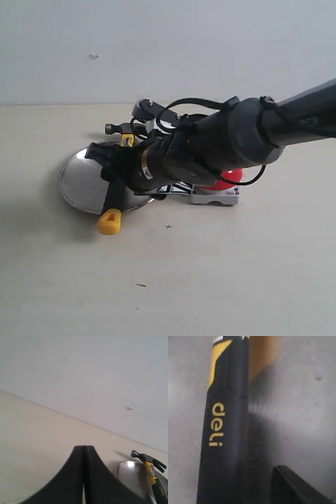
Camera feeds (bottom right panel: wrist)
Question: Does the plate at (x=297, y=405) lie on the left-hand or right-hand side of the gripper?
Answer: Right, as far as I can tell.

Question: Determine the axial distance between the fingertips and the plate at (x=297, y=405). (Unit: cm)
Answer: It's 6.3 centimeters.

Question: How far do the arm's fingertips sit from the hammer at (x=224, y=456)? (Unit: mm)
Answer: 18 millimeters in a straight line.

